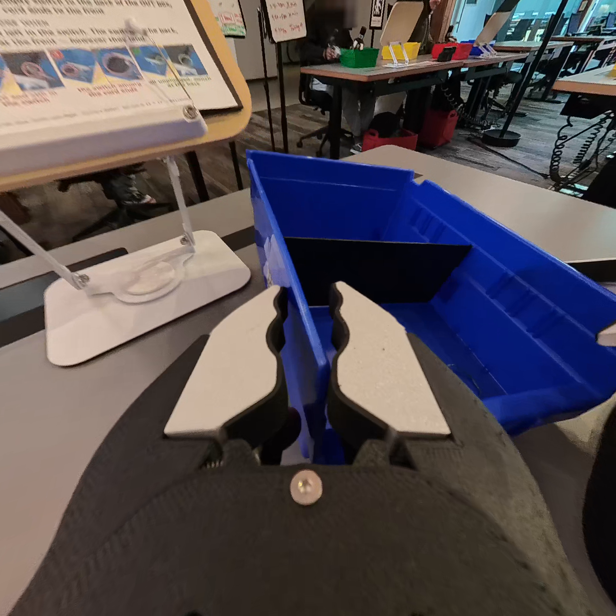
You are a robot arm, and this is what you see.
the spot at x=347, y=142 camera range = 302.8 cm
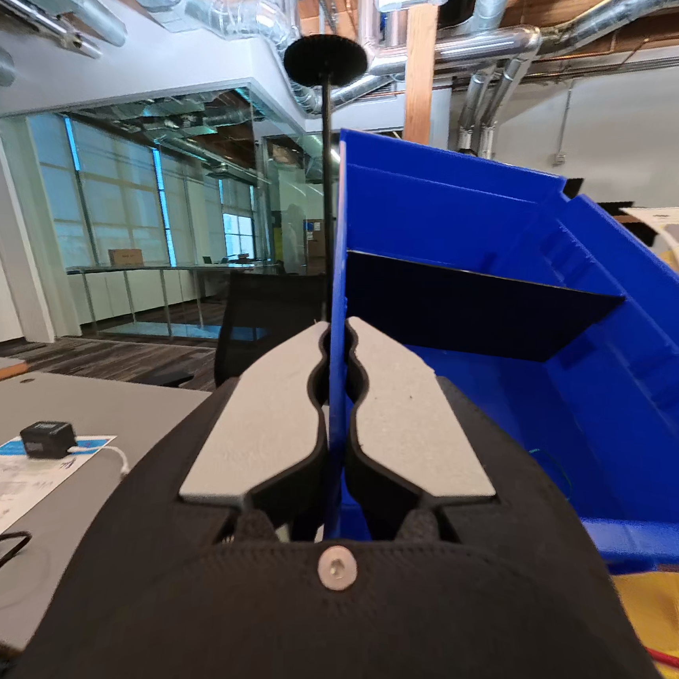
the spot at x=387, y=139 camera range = 27.5 cm
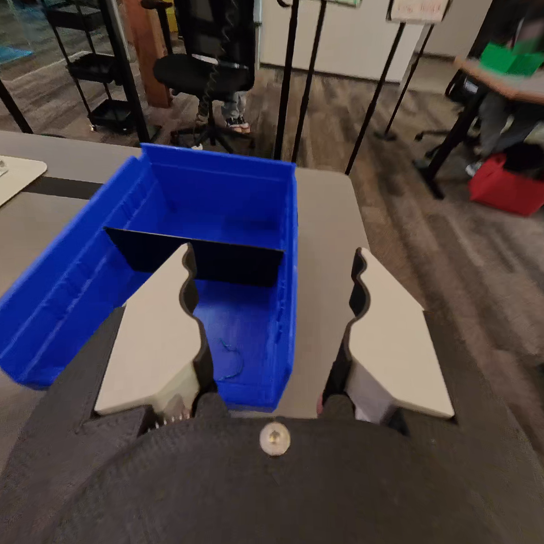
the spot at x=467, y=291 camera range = 135.3 cm
